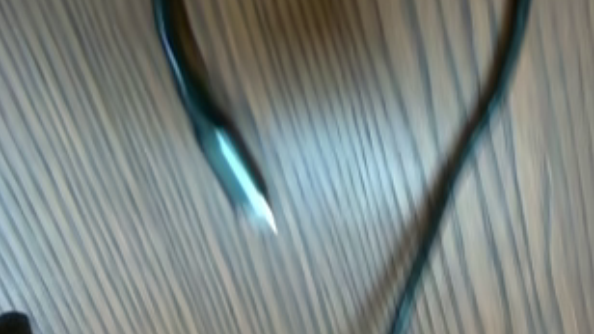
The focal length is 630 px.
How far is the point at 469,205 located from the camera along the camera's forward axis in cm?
18.0

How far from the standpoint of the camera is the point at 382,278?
0.186 metres

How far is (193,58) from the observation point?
157 mm

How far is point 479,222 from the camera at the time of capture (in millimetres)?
182

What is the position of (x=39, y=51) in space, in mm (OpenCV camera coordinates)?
(-62, -28, 154)

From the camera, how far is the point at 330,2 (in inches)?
6.10

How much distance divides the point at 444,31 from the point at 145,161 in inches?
3.36

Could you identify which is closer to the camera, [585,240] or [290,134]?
[290,134]

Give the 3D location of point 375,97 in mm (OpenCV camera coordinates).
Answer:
(21, -19, 166)

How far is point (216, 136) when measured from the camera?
165mm

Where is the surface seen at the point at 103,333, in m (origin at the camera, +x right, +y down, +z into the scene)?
(-0.055, 0.047, 0.184)

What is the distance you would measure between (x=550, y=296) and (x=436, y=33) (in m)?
0.094

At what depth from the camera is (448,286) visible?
0.190 metres

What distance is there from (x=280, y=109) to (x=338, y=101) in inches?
0.61

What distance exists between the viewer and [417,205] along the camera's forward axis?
0.586 feet

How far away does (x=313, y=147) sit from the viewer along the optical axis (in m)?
0.169

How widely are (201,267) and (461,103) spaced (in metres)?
0.085

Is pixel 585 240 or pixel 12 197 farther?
pixel 585 240

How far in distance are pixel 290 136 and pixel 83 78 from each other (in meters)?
0.054

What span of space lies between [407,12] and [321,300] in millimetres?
87
